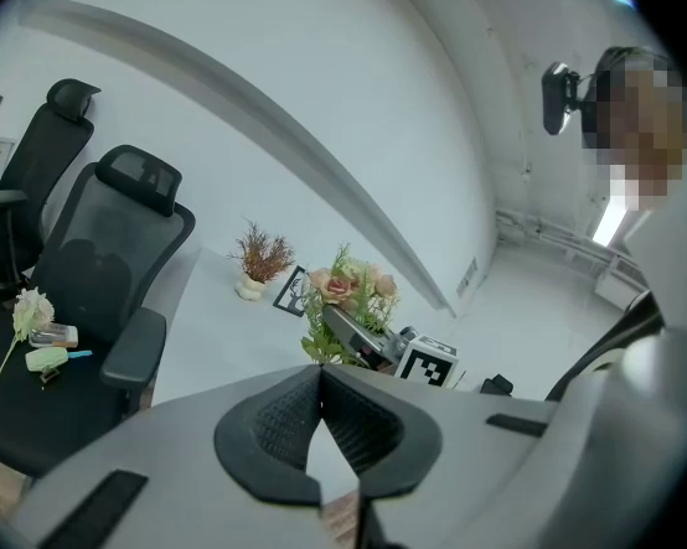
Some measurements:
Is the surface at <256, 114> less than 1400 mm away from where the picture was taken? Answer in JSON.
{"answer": true}
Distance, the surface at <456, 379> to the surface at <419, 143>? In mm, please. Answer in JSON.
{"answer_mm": 3044}
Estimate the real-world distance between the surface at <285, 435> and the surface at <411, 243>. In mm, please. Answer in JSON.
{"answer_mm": 1478}
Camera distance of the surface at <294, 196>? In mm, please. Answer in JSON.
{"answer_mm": 943}
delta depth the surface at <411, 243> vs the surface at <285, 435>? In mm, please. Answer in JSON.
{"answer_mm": 1338}
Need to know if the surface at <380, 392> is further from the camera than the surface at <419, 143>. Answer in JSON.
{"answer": false}
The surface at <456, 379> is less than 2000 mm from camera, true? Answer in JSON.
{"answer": false}
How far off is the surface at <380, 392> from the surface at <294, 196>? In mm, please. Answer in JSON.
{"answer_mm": 1027}
